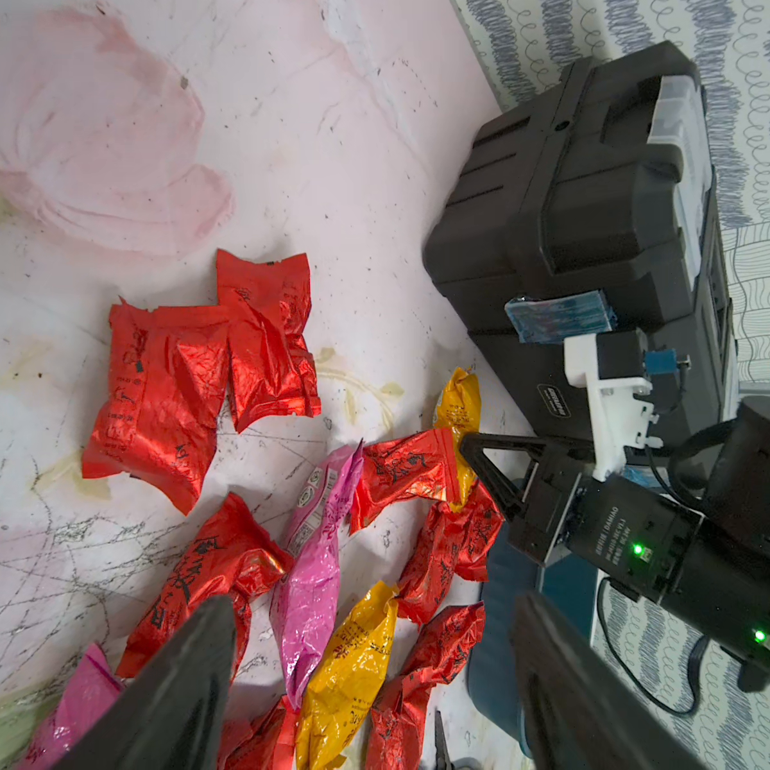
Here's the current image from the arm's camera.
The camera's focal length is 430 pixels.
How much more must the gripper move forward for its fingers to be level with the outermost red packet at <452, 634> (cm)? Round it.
16 cm or so.
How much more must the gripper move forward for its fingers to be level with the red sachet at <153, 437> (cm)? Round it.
10 cm or so.
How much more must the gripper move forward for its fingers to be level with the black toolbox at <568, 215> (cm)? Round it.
24 cm or so.
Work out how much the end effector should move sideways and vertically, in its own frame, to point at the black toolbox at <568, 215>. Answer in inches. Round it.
To line the gripper up with the black toolbox at <568, 215> in its own frame, it should move 5 in right and 2 in up.
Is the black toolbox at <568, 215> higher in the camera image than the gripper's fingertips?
Yes.
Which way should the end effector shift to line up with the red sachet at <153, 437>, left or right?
Pretty sure it's left.
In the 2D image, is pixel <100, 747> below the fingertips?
Yes.
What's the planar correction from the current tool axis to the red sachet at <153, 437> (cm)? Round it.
Aligning the claw with the red sachet at <153, 437> in gripper coordinates takes 10 cm left and 2 cm down.
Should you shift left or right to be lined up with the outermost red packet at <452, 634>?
That's right.
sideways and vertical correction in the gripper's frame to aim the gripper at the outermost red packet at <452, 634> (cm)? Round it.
It's 6 cm right and 25 cm down in the gripper's frame.
